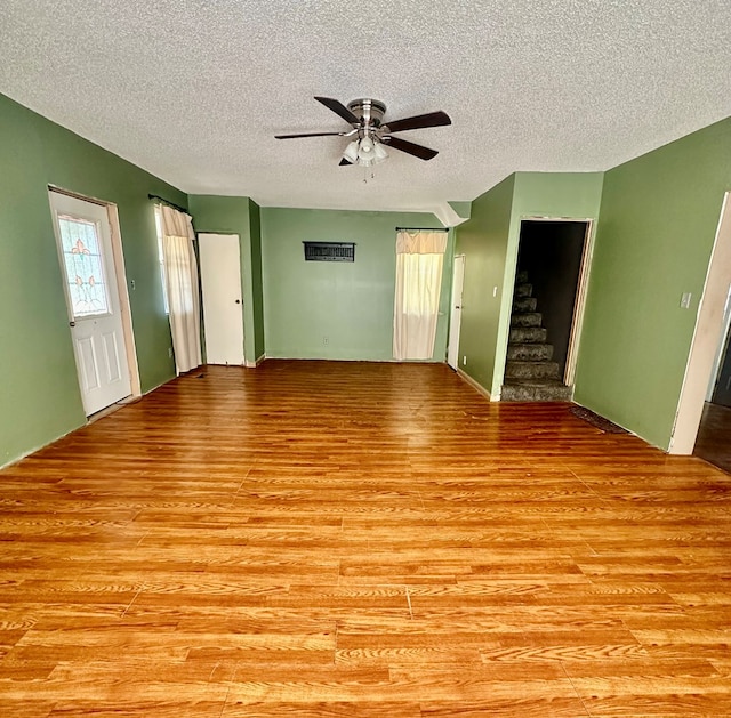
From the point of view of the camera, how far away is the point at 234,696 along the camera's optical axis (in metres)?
1.13

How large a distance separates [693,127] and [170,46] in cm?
362

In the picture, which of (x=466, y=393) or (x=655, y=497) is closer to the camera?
(x=655, y=497)

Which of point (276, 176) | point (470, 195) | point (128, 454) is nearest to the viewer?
point (128, 454)

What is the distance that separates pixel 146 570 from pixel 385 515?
1.24 m

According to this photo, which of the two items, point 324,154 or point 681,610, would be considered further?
point 324,154

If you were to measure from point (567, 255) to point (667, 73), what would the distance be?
270 cm

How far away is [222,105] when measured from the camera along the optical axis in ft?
8.00

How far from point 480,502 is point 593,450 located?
144 centimetres

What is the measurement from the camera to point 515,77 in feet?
6.67

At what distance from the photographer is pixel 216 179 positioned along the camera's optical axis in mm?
4332

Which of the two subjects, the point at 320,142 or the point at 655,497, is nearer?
the point at 655,497

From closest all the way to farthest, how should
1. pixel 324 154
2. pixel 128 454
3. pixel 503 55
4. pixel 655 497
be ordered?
pixel 503 55
pixel 655 497
pixel 128 454
pixel 324 154

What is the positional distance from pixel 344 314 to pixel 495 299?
9.19ft

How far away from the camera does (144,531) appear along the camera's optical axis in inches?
74.4

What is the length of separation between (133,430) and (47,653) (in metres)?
2.19

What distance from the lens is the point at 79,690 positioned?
113 centimetres

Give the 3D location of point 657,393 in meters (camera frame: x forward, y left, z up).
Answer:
(3.01, -2.56, -0.30)

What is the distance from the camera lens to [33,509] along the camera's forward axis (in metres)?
2.03

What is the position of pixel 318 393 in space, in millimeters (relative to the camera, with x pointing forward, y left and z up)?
(4402, 609, -440)

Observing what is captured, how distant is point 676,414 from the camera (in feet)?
9.28

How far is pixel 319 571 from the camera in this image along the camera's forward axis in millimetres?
1650

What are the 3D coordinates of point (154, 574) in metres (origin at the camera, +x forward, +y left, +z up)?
(1.61, 0.99, -1.01)
